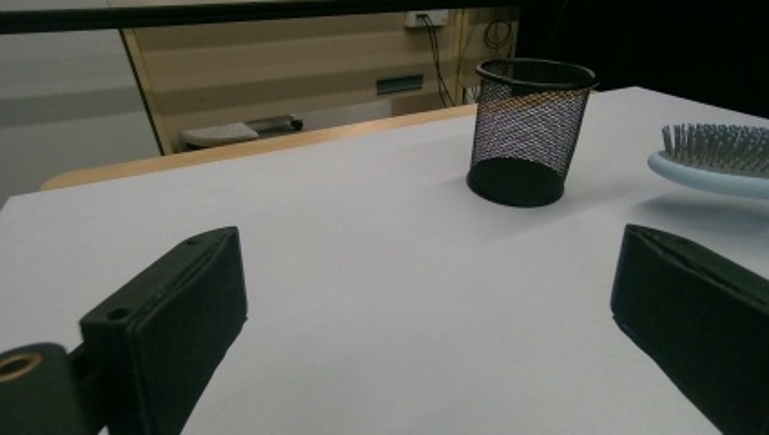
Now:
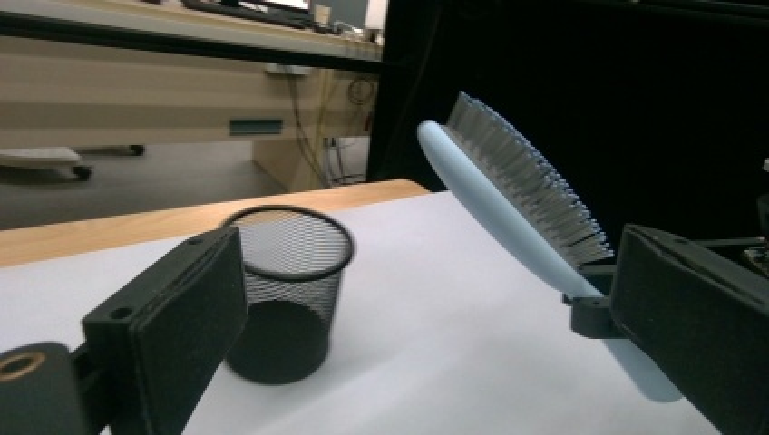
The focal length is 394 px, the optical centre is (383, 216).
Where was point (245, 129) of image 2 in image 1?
[391, 88]
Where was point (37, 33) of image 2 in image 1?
[241, 16]
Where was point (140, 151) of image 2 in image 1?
[299, 126]
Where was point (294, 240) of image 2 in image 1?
hidden
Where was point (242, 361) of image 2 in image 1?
[497, 185]
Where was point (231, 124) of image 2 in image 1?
[377, 84]
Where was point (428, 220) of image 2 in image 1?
[620, 108]
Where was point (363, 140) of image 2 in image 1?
hidden
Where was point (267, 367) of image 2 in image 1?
[521, 187]
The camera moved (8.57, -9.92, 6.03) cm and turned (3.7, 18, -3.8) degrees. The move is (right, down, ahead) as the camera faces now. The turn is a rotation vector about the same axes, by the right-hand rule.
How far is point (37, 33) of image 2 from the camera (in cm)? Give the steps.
Same point in image 1: (241, 16)
Lens distortion: small
Corrected for the turn = (241, 16) rotated by (-3.7, -18, 3.8) degrees = (102, 0)
Shift in x = 102 - 37 = 65 px
Pixels from centre = 102 - 383 = -281 px
Depth = (focal length * move right - pixels from centre * move ahead) / shift = (394 * 8.57 - (-281) * 6.03) / 65 = (3376.58 - (-1694.43)) / 65 = 5071.01 / 65 = 78.0 cm
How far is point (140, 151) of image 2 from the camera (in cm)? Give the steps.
Same point in image 1: (299, 126)
Lens distortion: small
Corrected for the turn = (299, 126) rotated by (-3.7, -18, 3.8) degrees = (164, 133)
Shift in x = 164 - 140 = 24 px
Pixels from centre = 164 - 383 = -219 px
Depth = (focal length * move right - pixels from centre * move ahead) / shift = (394 * 8.57 - (-219) * 6.03) / 24 = (3376.58 - (-1320.57)) / 24 = 4697.15 / 24 = 195.7 cm
